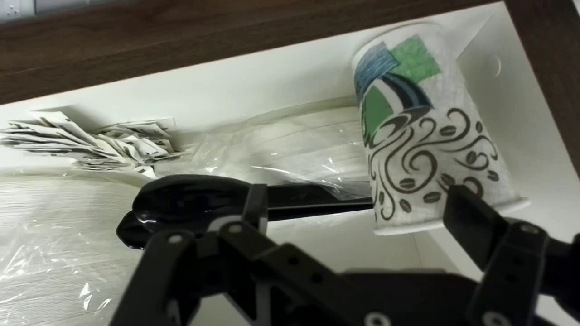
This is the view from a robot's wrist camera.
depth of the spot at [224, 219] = 22.1 centimeters
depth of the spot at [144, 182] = 36.2 centimeters
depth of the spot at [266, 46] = 19.6 centimeters
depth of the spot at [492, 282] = 8.3 centimeters
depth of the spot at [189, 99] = 23.1 centimeters
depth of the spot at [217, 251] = 11.2 centimeters
